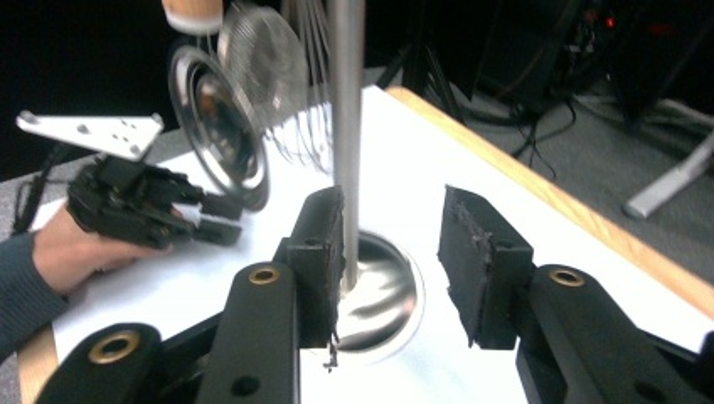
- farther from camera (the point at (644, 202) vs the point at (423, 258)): point at (644, 202)
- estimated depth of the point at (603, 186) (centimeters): 139
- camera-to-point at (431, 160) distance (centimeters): 49
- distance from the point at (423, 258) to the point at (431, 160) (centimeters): 16
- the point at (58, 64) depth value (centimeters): 107
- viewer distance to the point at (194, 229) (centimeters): 32
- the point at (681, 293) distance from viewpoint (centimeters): 38
